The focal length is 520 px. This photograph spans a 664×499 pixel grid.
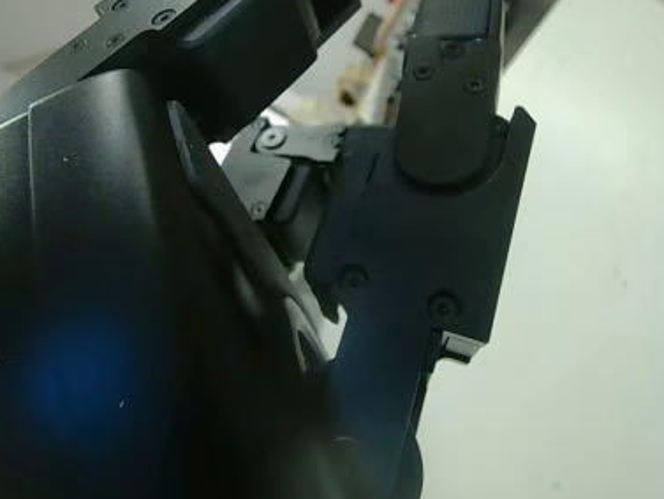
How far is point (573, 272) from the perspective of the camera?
1.079 feet

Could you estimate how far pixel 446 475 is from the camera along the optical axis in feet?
1.17

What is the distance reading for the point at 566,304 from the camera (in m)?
0.32

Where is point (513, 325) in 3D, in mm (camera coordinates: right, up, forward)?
(125, -52, 366)

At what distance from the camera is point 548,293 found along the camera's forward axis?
1.124 ft

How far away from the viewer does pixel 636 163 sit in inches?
12.59

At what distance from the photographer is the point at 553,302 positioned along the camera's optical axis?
33.4 centimetres

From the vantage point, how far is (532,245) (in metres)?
0.39

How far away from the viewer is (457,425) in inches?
14.68

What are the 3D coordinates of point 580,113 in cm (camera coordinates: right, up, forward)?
(20.2, 11.0, 41.8)

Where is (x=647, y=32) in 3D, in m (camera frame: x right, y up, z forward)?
(0.235, 0.162, 0.379)

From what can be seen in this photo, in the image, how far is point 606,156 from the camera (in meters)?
0.35
